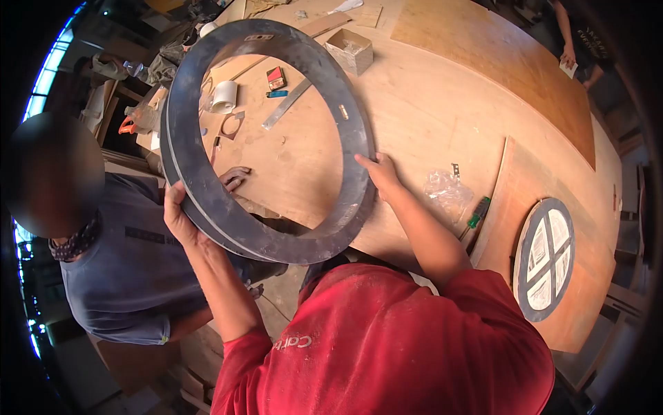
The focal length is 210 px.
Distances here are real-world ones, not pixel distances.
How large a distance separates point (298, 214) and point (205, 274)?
373mm

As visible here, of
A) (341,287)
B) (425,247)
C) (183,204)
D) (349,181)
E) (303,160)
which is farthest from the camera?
(303,160)

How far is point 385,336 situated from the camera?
0.205m

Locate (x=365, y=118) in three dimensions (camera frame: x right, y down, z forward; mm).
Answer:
(92, -266, 537)

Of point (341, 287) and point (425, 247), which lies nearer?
point (341, 287)

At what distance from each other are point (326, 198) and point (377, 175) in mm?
206

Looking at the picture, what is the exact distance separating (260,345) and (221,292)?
4.40 inches

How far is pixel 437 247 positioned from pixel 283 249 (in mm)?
283

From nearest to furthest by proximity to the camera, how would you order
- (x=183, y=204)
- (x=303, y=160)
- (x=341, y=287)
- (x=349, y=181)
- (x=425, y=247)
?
(x=183, y=204) → (x=341, y=287) → (x=425, y=247) → (x=349, y=181) → (x=303, y=160)

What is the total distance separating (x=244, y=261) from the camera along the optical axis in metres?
0.762

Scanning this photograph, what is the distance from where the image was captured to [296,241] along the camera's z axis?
313mm

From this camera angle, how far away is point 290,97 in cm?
63.1

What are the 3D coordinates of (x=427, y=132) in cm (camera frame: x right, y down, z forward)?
(28.6, -24.9, 55.9)

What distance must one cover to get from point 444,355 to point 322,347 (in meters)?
0.136

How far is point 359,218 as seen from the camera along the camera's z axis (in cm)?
45.7

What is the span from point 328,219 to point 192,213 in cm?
29.7

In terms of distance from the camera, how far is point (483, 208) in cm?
50.5

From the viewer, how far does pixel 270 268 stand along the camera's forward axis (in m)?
0.930

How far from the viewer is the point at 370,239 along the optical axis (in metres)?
0.604

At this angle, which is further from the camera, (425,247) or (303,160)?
(303,160)

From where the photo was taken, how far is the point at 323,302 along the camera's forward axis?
329mm

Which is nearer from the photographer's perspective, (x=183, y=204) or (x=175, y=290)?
(x=183, y=204)

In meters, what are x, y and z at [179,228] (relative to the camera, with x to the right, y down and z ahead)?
(-0.210, 0.018, 0.238)
